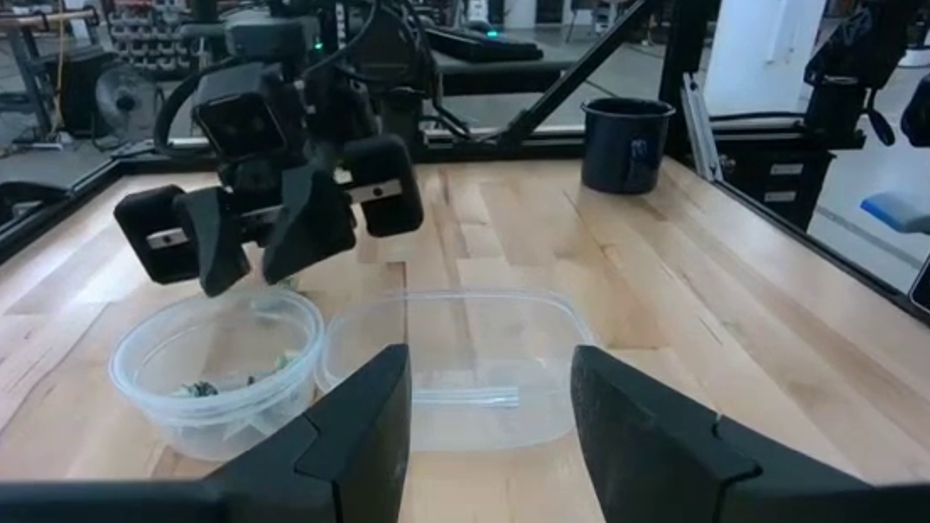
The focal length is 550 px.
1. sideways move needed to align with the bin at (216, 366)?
Left by 17.6 cm.
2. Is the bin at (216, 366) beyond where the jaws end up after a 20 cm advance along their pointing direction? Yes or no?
Yes.
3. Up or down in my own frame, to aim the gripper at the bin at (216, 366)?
Down.
